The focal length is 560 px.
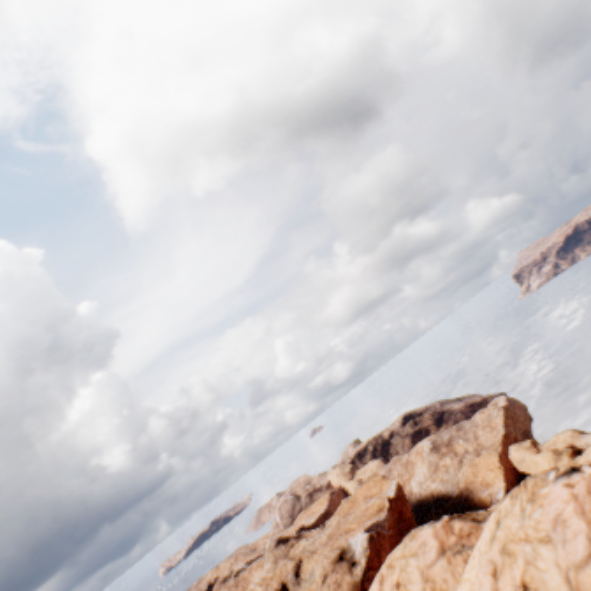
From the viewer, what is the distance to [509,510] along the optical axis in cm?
2662

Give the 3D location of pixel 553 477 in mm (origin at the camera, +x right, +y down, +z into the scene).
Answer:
(11836, 8346, 25774)

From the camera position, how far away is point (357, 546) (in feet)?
178

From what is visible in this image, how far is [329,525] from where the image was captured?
7155 centimetres

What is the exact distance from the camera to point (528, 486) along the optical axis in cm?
2662

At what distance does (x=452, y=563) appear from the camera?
35545 mm

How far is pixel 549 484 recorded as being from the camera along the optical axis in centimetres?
2561

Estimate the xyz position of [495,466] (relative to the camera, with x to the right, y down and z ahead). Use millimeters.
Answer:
(24845, 21281, 69809)

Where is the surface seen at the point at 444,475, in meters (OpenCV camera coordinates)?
(21.06, 25.42, 79.43)

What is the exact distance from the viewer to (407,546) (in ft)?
130

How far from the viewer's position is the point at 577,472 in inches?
978

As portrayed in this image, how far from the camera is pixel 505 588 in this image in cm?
2421
